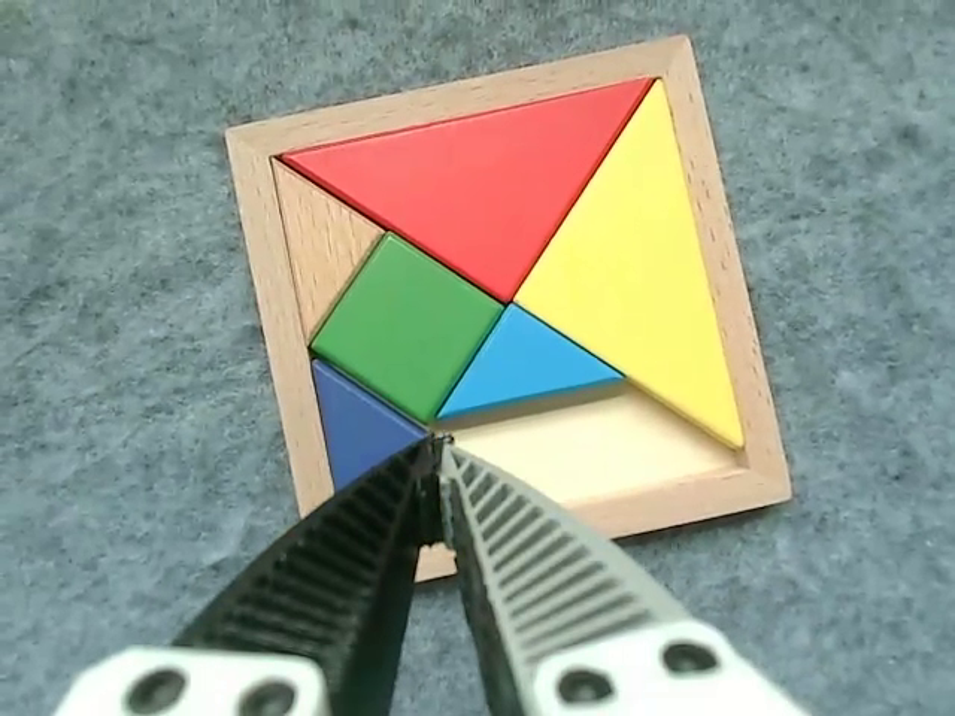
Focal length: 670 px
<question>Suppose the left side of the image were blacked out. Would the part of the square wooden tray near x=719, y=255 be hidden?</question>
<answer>No</answer>
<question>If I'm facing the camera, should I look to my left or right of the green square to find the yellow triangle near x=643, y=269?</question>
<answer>Left</answer>
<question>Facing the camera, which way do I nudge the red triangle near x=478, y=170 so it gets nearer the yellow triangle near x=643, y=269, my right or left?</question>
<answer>Left</answer>
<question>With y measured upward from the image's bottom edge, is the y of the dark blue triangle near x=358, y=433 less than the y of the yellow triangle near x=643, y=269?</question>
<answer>Yes</answer>
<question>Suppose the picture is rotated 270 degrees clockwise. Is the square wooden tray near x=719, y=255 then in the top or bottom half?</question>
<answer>Top</answer>
